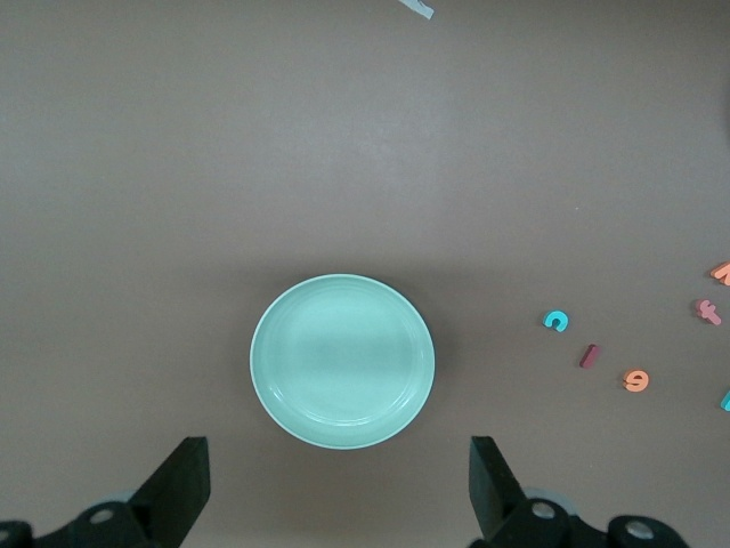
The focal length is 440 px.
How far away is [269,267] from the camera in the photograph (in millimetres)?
480

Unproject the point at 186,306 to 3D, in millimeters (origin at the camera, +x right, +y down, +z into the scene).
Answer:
(-201, 30, 488)

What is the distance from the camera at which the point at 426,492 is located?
527 millimetres

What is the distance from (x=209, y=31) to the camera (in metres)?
0.438

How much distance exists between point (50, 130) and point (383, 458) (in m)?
0.509

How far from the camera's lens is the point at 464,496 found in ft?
1.732

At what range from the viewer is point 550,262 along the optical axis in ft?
1.569

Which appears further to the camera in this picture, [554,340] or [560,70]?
[554,340]

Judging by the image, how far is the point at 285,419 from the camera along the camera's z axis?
1.601ft

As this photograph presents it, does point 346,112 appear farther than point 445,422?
No

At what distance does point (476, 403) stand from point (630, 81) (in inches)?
14.85

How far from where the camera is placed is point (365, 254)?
1.566 feet

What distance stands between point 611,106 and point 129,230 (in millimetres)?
523

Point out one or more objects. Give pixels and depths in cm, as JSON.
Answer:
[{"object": "green plate", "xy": [341, 360], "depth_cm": 49.4}]

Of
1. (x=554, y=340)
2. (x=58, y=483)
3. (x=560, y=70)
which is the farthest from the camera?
(x=58, y=483)

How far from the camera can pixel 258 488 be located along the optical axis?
0.527 meters

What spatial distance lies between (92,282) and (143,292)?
0.184 feet

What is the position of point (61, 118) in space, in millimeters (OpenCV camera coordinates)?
(-318, -166, 453)
